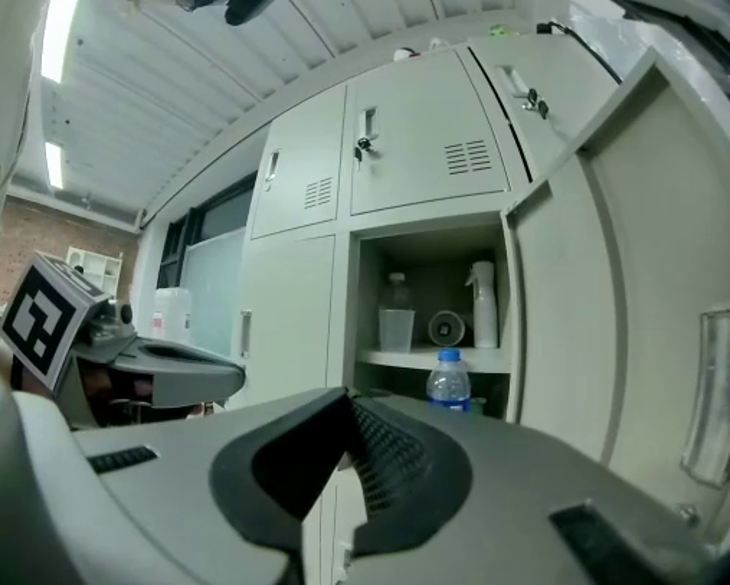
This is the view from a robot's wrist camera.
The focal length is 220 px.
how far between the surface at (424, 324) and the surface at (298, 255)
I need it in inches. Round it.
My estimate is 17 in.
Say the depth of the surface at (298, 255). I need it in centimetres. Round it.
I'd say 41 cm.
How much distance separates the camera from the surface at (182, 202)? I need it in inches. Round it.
Maybe 87 in.
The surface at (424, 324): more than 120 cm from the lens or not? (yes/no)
No.
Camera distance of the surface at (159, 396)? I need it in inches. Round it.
Roughly 4 in.
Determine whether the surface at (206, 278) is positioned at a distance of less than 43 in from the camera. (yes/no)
No.
